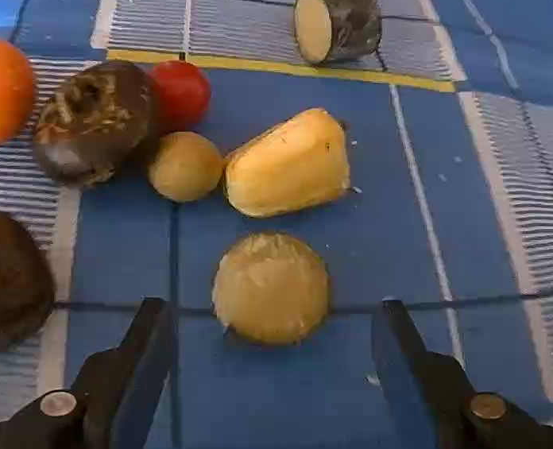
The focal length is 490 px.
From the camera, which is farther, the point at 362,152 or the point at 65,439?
the point at 362,152

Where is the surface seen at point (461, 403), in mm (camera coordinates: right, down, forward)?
(32, 31, 76)

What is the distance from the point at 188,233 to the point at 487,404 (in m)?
0.114

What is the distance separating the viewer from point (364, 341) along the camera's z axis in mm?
157

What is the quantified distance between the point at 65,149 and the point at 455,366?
4.83 inches

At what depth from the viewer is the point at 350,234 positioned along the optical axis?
0.175m

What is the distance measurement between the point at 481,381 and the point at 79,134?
157 mm

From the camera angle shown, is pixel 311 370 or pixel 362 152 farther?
pixel 362 152

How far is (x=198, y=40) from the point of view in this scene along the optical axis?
205 mm

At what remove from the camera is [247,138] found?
185mm

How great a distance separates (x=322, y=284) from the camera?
0.456 feet

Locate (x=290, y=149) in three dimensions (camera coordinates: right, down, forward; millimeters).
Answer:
(4, -24, 155)

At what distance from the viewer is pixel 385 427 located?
0.143 meters

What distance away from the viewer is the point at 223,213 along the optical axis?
169 millimetres

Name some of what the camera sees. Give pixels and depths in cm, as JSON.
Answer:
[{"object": "peeled yellow chunk", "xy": [288, 162], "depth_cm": 15.5}, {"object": "blue checked cloth", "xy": [434, 264], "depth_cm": 17.6}, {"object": "small yellow fruit", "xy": [185, 166], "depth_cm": 15.4}, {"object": "tomato", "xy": [183, 93], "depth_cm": 16.7}]

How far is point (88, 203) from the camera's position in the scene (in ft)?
0.522

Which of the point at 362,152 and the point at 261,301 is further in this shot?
the point at 362,152

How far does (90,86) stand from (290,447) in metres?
0.126
